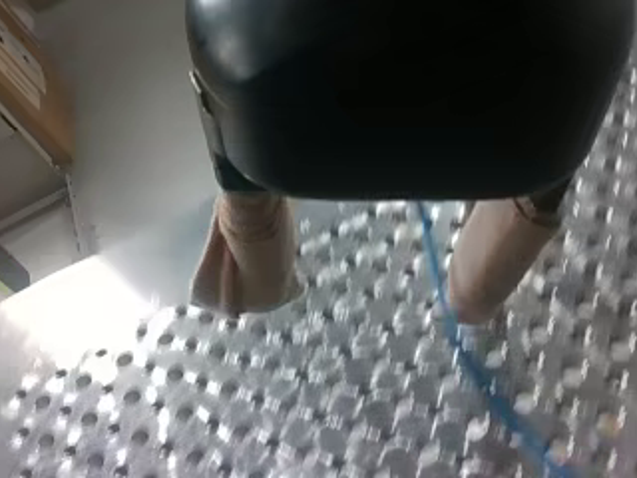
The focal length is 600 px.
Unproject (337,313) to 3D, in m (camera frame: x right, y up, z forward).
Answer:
(0.008, -0.032, 0.259)

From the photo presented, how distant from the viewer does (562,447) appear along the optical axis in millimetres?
201

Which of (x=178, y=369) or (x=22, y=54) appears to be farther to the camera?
(x=22, y=54)

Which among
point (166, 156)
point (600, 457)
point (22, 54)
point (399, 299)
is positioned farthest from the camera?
point (22, 54)

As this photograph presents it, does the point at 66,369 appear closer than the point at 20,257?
Yes

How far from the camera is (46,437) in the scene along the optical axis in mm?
263

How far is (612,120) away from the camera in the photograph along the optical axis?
0.278 metres

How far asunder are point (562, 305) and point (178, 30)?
5.873 feet

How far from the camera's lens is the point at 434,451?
0.212m

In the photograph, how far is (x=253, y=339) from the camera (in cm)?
26.3

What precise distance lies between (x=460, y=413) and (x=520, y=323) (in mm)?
43

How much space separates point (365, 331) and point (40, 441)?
0.482 ft

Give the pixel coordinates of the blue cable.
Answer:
[454,329]

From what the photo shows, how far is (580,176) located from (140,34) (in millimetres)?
1827

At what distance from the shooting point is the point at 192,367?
0.263 m

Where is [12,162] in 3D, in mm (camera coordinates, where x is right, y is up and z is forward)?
(-690, 173, 1408)

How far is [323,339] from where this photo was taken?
253 millimetres

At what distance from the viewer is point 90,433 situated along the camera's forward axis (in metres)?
0.258
